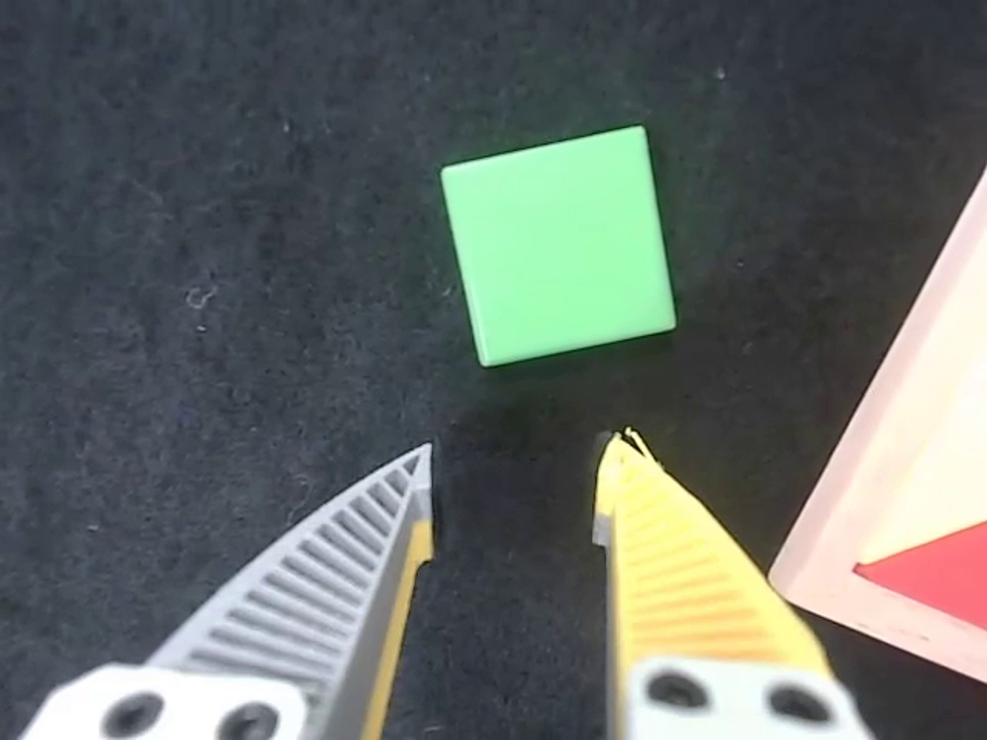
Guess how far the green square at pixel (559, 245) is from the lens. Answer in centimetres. 12.0 cm
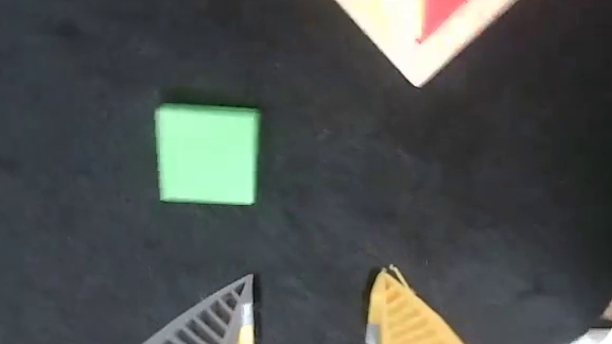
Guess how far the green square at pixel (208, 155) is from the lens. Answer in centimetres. 17.5 cm
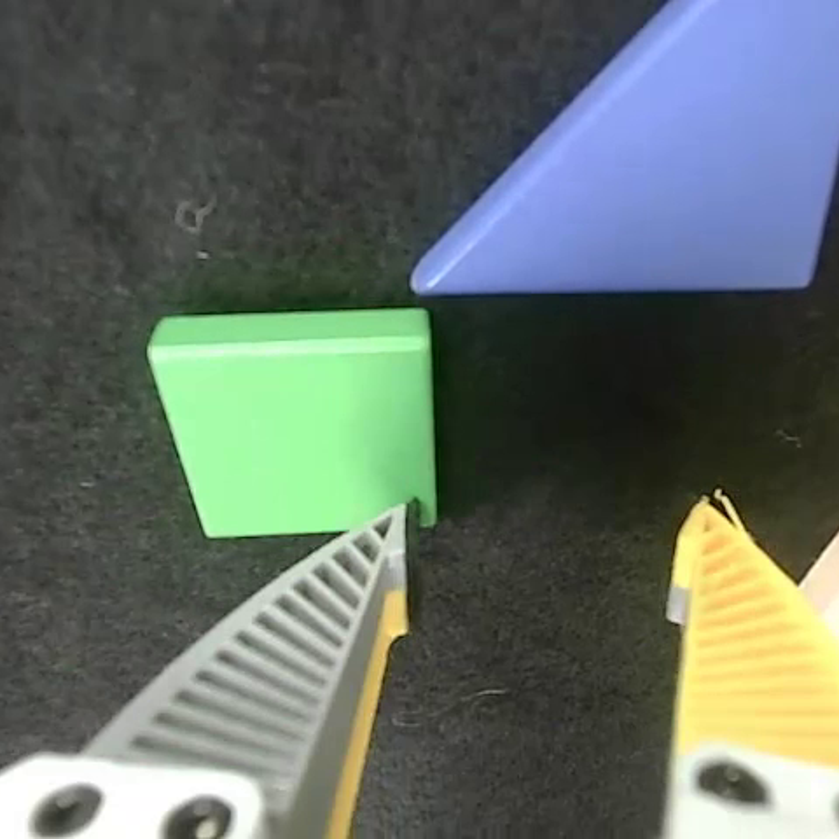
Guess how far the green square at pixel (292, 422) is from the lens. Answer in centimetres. 10.8 cm
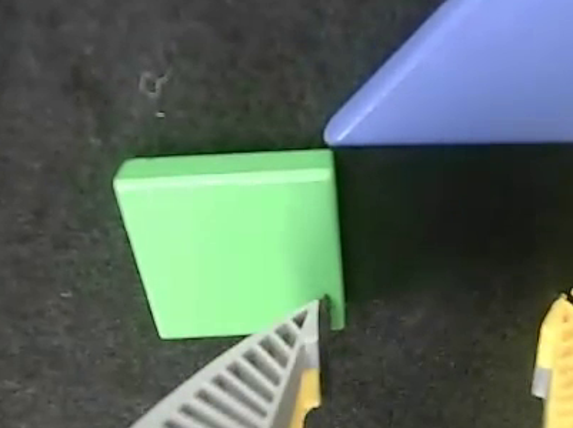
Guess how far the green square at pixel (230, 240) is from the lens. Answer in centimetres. 11.0 cm
